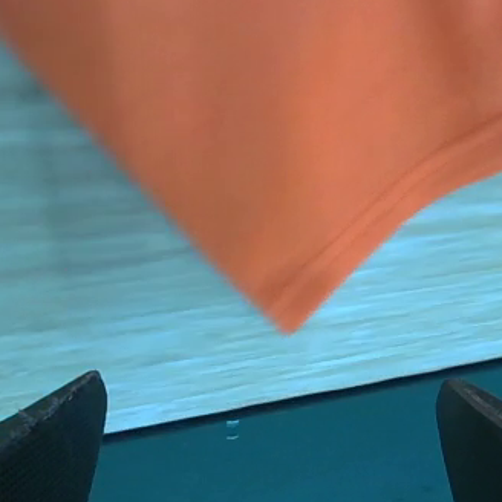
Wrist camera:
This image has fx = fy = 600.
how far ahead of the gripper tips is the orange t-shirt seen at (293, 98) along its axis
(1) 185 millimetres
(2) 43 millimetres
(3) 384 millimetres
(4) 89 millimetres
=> 4
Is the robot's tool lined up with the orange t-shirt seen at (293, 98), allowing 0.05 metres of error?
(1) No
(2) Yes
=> 2
